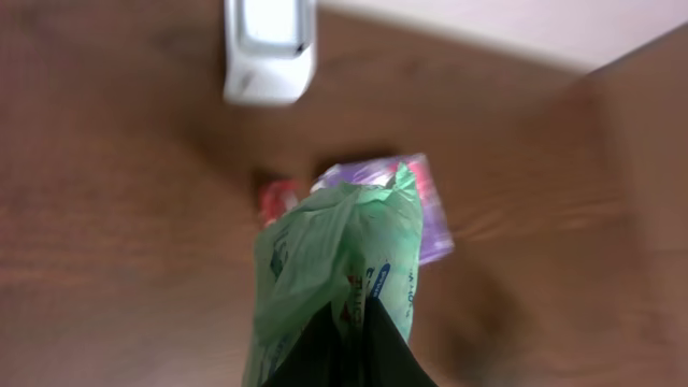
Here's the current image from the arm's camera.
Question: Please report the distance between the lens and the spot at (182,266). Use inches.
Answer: 13.0in.

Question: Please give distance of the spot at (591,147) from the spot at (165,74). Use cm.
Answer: 76.3cm.

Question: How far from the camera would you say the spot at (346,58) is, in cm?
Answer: 47.5cm.

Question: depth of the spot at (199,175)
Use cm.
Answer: 35.6cm.

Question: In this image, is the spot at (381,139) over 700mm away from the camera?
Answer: No.

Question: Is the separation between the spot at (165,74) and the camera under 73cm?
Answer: Yes.

